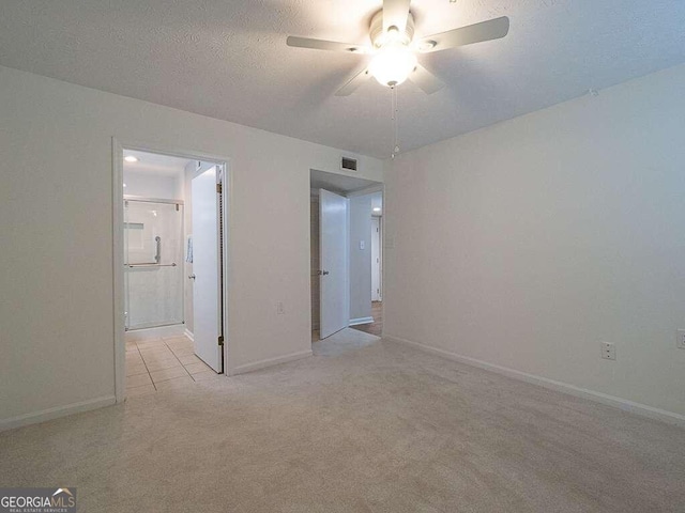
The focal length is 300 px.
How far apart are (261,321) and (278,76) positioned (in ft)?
6.92

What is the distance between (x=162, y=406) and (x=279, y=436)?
1004 millimetres

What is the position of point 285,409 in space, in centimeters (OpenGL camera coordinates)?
(-41, -110, -215)

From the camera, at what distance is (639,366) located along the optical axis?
2.09 m

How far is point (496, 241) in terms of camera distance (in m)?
2.84

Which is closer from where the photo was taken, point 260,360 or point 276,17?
point 276,17

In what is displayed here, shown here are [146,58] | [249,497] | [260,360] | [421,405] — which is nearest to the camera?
[249,497]

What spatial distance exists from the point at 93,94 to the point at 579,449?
389 centimetres

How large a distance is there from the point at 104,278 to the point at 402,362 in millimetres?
2696

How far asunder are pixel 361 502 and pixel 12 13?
2867mm

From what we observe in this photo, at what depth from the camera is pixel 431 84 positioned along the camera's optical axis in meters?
1.74

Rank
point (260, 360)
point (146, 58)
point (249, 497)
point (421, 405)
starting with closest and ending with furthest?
point (249, 497) < point (146, 58) < point (421, 405) < point (260, 360)

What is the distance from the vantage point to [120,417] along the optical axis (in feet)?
6.73

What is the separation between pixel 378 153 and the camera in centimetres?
369

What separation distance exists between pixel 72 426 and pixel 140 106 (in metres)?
2.31

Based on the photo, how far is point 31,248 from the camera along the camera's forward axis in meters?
1.97

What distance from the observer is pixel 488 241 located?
2.89 m

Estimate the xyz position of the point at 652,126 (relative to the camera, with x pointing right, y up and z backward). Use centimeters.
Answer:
(209, 88, -203)

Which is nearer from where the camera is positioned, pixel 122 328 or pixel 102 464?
pixel 102 464

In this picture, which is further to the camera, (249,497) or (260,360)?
(260,360)

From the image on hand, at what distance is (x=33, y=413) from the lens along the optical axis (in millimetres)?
1970

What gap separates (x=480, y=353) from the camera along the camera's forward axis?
2951 millimetres

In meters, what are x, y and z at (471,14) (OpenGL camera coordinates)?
(0.65, 1.22, -1.52)
